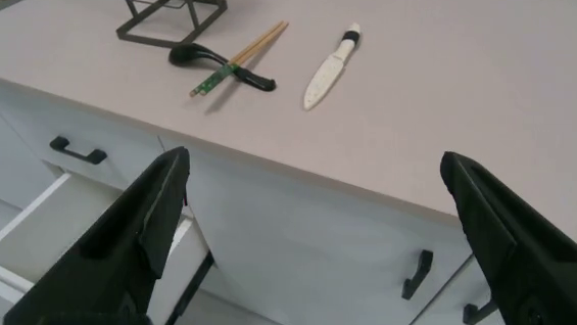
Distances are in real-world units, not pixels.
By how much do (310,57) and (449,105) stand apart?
20.4cm

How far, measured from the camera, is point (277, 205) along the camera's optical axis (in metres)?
0.424

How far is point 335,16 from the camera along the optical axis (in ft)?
1.932

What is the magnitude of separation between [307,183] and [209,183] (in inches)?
5.99

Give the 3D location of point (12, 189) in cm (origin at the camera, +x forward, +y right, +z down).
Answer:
(94.6, -78.3, 7.7)

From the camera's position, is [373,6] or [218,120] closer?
[218,120]

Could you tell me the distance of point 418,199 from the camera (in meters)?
0.323

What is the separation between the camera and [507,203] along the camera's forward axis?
0.094m

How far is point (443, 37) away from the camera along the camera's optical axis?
1.827ft

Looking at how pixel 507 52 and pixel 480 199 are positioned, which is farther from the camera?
pixel 507 52

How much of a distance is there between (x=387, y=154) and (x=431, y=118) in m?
0.096

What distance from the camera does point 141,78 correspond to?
44.4cm

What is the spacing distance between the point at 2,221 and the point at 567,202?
150.9 cm

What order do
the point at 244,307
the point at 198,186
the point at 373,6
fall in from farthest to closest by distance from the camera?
the point at 244,307 → the point at 373,6 → the point at 198,186

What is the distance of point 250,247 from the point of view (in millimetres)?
564

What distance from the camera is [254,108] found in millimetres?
408

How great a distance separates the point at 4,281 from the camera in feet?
1.746

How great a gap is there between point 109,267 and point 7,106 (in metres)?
0.620

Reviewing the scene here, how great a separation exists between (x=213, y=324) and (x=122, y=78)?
2.444 ft

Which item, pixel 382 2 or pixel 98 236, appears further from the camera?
pixel 382 2

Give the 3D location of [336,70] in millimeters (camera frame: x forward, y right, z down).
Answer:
(462, 66, -127)

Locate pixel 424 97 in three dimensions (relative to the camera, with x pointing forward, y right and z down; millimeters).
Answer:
(439, 179, -86)

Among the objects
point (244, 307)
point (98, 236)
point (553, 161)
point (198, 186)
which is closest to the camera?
point (98, 236)
